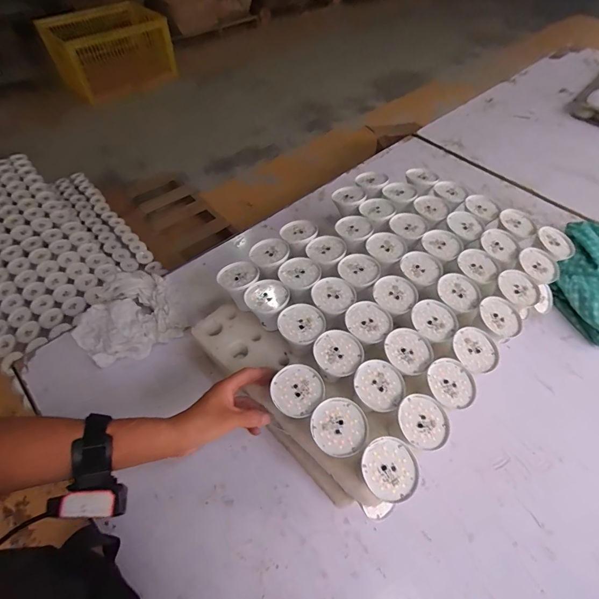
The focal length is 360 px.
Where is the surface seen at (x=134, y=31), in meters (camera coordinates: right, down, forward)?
(-1.024, -1.657, 2.239)

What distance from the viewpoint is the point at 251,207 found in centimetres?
200.5

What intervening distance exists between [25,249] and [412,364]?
1.26 metres

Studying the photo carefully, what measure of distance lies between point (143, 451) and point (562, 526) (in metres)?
0.59

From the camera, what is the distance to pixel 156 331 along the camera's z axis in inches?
26.29

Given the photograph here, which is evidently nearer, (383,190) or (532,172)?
(383,190)

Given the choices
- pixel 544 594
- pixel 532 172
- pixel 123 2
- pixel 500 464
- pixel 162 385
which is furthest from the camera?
pixel 123 2

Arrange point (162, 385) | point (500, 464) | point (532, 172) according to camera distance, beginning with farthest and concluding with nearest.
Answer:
point (532, 172) → point (162, 385) → point (500, 464)

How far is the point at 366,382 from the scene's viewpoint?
1.499 feet

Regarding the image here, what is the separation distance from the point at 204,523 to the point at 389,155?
3.271 ft

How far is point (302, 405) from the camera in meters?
0.44

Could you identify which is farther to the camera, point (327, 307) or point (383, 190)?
point (383, 190)

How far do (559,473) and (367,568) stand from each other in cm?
33.7

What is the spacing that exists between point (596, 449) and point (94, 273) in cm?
130.7

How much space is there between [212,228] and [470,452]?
1.61m

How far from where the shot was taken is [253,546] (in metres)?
0.50

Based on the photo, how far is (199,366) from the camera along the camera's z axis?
0.67 metres

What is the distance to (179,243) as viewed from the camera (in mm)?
1930

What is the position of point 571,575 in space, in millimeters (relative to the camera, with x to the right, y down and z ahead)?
(367, 373, 488)

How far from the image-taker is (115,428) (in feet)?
1.26

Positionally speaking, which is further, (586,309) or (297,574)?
(586,309)

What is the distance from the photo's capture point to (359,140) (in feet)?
6.61

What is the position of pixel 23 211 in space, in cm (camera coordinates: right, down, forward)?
(-99.2, -31.8, 129.8)
